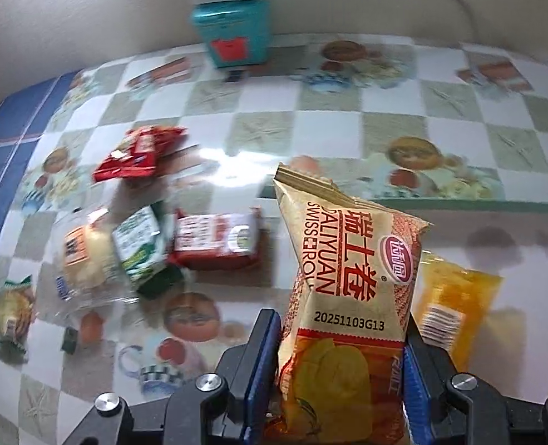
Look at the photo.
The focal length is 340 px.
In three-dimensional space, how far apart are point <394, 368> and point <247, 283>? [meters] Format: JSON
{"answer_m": 0.184}

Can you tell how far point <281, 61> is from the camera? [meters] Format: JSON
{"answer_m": 0.383}

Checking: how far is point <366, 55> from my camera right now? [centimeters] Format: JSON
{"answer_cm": 36.4}

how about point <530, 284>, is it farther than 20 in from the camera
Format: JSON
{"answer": false}

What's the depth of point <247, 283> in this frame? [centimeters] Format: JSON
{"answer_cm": 26.4}

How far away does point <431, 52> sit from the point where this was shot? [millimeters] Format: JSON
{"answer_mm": 349}

